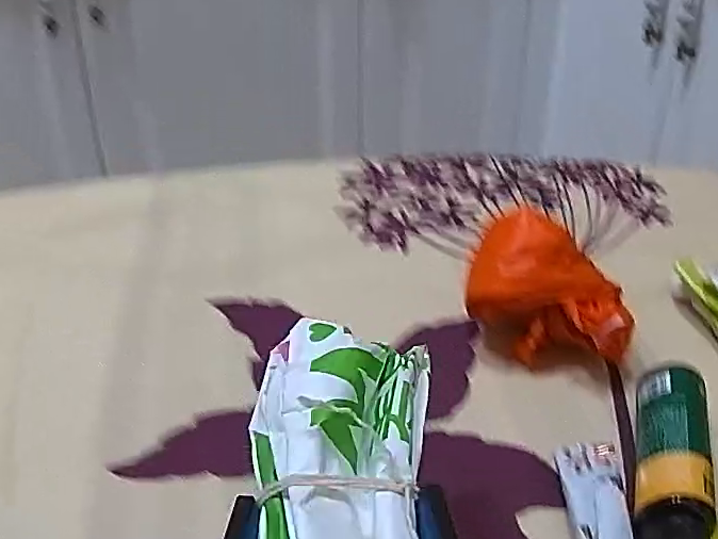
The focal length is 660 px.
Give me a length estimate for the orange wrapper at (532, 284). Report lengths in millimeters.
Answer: I'd say 59mm.
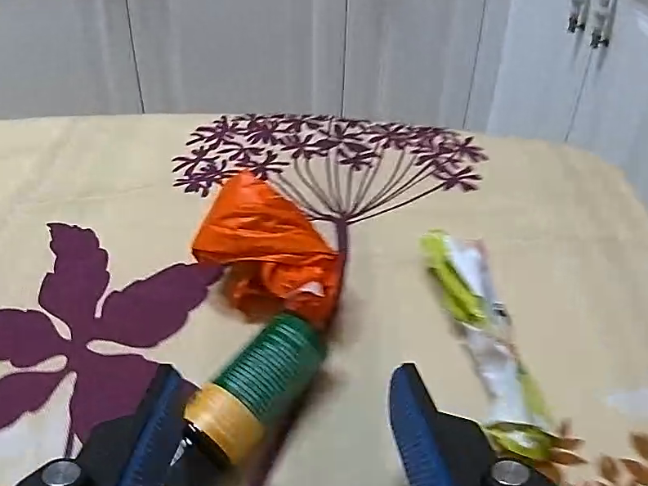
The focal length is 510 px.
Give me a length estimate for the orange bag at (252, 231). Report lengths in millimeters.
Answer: I'd say 59mm.
